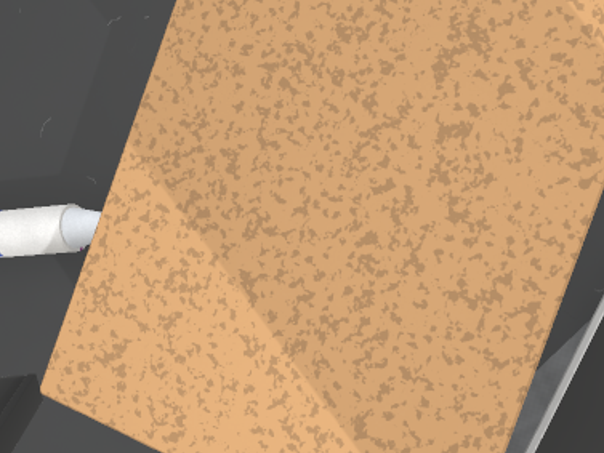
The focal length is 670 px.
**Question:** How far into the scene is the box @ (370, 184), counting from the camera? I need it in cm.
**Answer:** 17.7

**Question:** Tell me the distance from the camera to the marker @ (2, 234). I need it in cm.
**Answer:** 25.3

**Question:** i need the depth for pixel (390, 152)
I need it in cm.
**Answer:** 17.6

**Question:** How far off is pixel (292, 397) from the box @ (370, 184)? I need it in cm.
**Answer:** 6.0

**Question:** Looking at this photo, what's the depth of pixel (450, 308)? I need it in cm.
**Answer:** 16.7

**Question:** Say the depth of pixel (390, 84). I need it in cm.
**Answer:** 17.8

